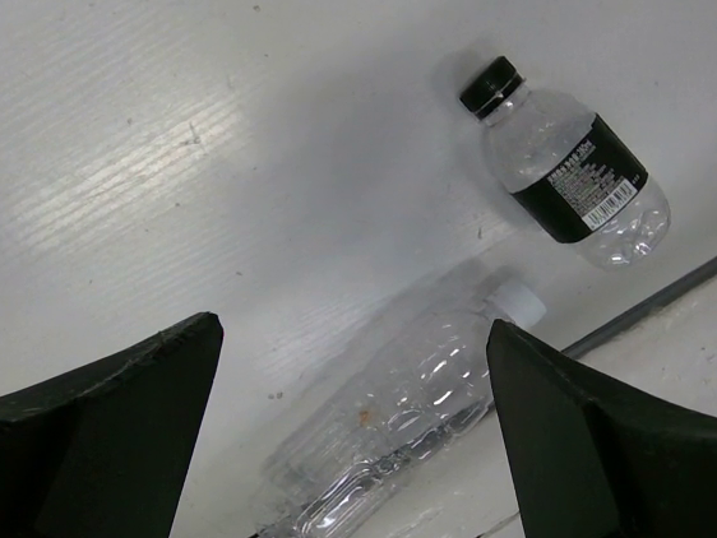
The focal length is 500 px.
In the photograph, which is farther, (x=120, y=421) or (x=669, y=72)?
(x=669, y=72)

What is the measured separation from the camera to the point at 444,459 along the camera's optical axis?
34.9cm

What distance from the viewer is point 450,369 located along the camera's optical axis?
13.11 inches

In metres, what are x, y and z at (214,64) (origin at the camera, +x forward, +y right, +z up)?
(0.257, -0.073, 0.105)

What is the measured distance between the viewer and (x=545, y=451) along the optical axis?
3.90 inches

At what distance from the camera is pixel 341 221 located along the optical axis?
0.29 m

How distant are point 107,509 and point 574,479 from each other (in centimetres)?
8.2

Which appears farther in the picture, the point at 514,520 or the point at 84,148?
the point at 514,520

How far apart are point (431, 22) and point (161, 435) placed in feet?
0.81

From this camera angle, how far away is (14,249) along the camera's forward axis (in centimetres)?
26.4

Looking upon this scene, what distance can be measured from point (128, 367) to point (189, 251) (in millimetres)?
189

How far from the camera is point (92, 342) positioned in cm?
28.5

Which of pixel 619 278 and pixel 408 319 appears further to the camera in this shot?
pixel 619 278

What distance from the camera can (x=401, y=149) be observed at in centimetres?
28.7

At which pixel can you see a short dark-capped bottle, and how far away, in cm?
[565, 170], 25.1 cm

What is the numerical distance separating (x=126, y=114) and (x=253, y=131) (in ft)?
0.21

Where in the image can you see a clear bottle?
(398,425)

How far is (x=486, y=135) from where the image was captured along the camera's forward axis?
11.54 inches

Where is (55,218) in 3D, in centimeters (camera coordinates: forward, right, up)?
(26.4, -15.8, 2.6)
